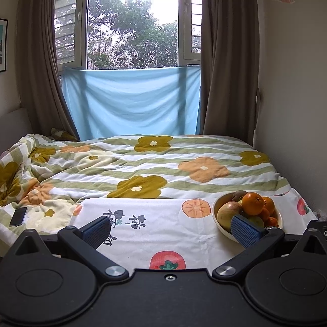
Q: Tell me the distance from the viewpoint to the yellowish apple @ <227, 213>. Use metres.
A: 0.398 metres.
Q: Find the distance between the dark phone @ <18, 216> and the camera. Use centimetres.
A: 68.8 centimetres.
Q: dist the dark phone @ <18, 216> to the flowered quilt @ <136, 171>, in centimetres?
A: 70.4 centimetres.
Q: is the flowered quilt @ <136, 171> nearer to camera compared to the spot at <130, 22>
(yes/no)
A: Yes.
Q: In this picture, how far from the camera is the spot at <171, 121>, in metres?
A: 1.766 metres.
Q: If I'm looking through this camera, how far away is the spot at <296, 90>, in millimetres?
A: 935 millimetres.
